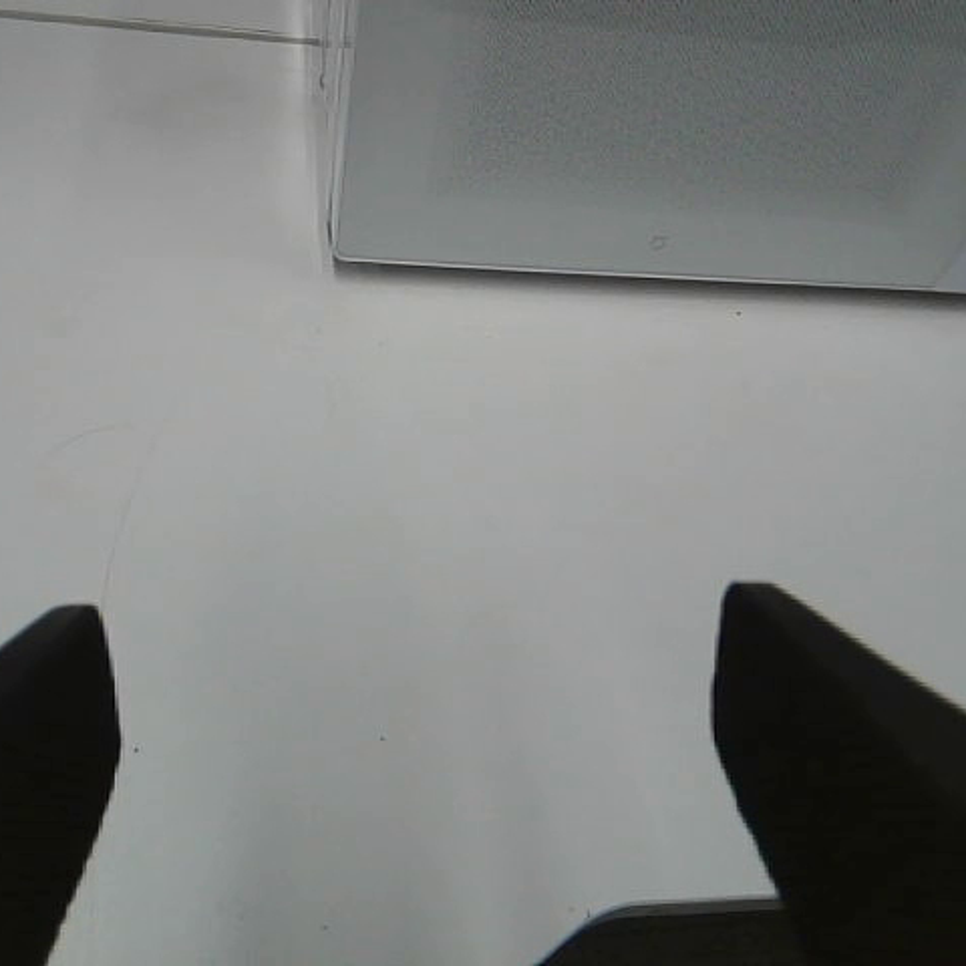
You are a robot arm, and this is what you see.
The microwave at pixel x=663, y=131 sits 41 cm from the gripper's fingertips.
